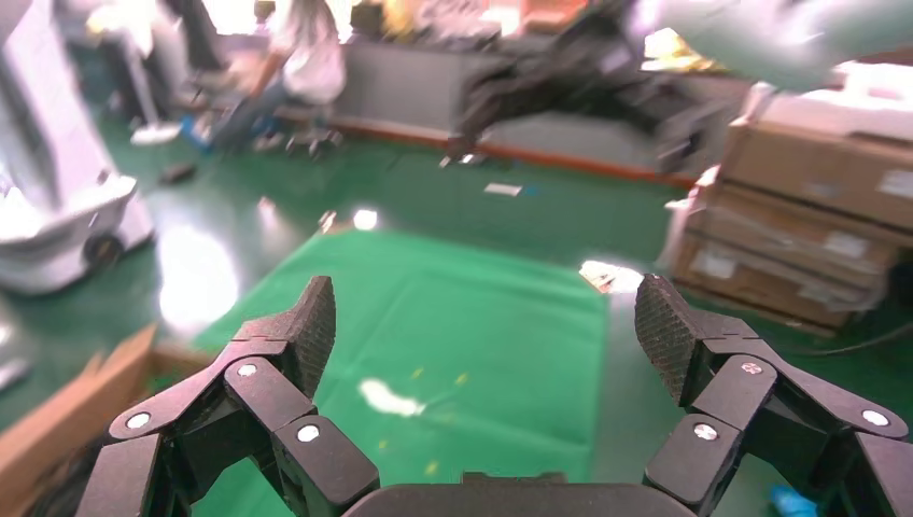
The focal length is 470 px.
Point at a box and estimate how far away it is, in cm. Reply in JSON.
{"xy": [819, 247], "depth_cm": 79.9}
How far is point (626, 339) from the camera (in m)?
0.743
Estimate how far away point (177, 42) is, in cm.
202.2
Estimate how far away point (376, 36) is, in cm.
179.2
